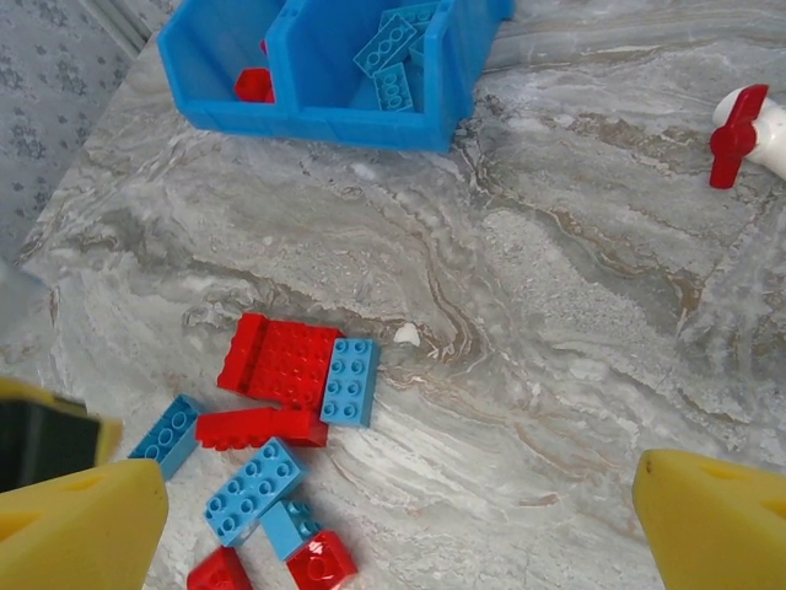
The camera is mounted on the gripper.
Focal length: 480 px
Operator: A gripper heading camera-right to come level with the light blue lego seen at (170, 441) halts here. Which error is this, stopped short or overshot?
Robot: Overshot
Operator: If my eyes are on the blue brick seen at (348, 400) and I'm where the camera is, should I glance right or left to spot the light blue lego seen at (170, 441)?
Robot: Left
